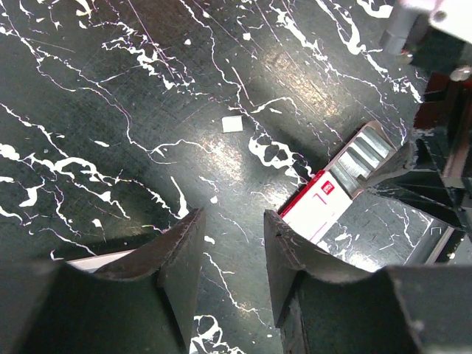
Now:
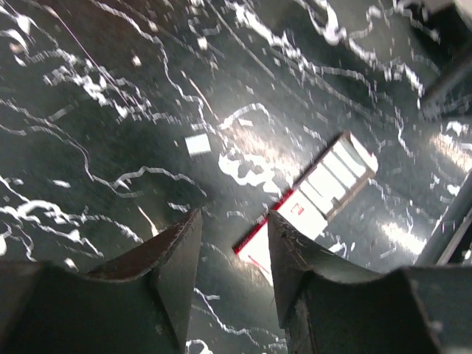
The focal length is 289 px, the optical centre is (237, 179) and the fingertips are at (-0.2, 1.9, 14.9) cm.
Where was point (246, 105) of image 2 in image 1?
[278, 98]
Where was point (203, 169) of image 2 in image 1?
[235, 149]
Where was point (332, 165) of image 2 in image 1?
[347, 159]
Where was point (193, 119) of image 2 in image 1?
[231, 102]
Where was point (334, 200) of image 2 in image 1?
[346, 191]
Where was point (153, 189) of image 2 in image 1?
[186, 161]
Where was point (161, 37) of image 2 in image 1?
[212, 27]
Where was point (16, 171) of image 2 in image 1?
[61, 127]
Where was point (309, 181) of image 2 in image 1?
[326, 170]
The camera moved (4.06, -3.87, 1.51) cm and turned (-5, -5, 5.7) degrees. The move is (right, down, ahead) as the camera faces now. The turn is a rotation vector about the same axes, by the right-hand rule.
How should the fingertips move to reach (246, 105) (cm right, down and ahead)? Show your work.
In image 1: (278, 98)
Lens distortion: small
With the camera's turn undone = (278, 98) rotated by (5, 5, -5.7) degrees = (296, 63)
Disparity in x = 296 - 246 = 50 px
Pixels from centre = 296 - 237 = 59 px
Depth = (focal length · move right - pixels from centre · move ahead) / disparity = (289 · 4.06 - 59 · 1.51) / 50 = (1173.34 - 89.09) / 50 = 1084.25 / 50 = 21.7 cm
Right of the camera = (x - centre x) · depth / focal length = (246 - 237) · 21.7 / 289 = 0.7 cm
Down from the camera = (y - centre y) · depth / focal length = (105 - 179) · 21.7 / 289 = -5.6 cm
Offset = (right, down, depth) - fingertips = (0.7, -5.6, 21.7) - (-0.2, 1.9, 14.9) = (0.9, -7.5, 6.8) cm
If I closed now, would that point be between the fingertips? no
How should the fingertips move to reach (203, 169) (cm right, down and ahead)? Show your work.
In image 1: (235, 149)
Lens distortion: small
With the camera's turn undone = (235, 149) rotated by (5, 5, -5.7) degrees = (256, 122)
Disparity in x = 256 - 203 = 53 px
Pixels from centre = 256 - 237 = 19 px
Depth = (focal length · move right - pixels from centre · move ahead) / disparity = (289 · 4.06 - 19 · 1.51) / 53 = (1173.34 - 28.69) / 53 = 1144.65 / 53 = 21.6 cm
Right of the camera = (x - centre x) · depth / focal length = (203 - 237) · 21.6 / 289 = -2.5 cm
Down from the camera = (y - centre y) · depth / focal length = (169 - 179) · 21.6 / 289 = -0.7 cm
Offset = (right, down, depth) - fingertips = (-2.5, -0.7, 21.6) - (-0.2, 1.9, 14.9) = (-2.3, -2.6, 6.7) cm
If I closed now, would that point be between the fingertips? no
